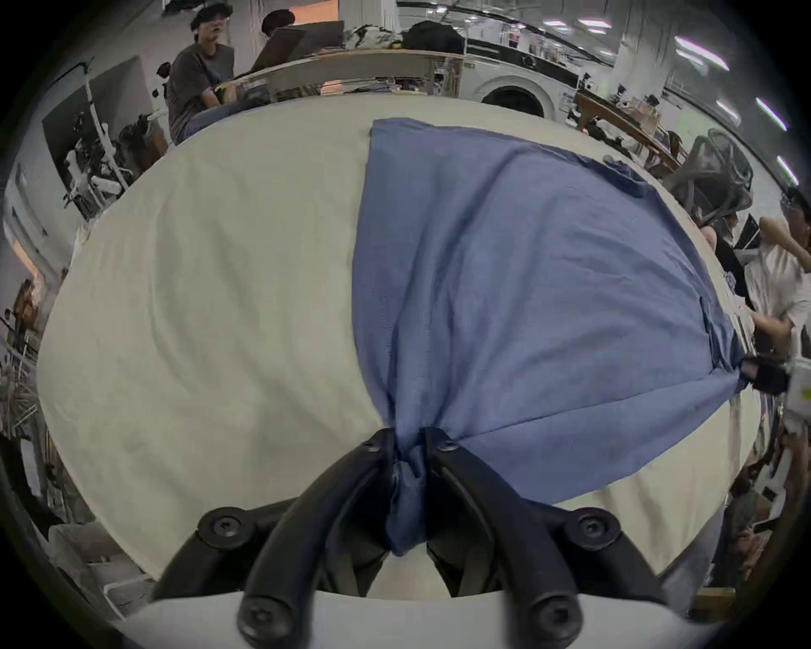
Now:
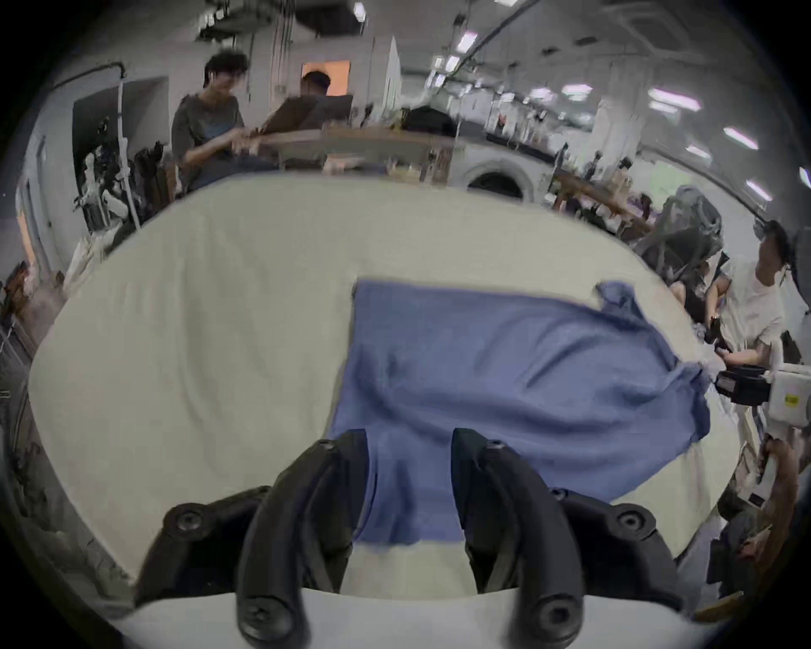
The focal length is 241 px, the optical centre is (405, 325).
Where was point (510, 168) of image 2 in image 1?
[527, 85]
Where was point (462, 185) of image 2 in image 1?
[474, 99]
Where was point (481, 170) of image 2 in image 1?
[494, 86]
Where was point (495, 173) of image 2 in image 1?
[511, 90]
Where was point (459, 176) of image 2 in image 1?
[470, 93]
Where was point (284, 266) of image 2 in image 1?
[271, 169]
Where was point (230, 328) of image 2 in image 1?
[207, 239]
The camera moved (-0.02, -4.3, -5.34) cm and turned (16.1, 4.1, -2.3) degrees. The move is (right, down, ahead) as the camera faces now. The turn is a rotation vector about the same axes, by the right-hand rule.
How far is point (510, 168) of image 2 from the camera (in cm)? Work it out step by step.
Match in image 1: (527, 85)
Lens distortion: too large to triangulate
Depth by eye ~ 100.2 cm
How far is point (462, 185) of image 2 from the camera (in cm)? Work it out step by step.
Match in image 1: (474, 99)
Lens distortion: too large to triangulate
Depth by eye ~ 109.8 cm
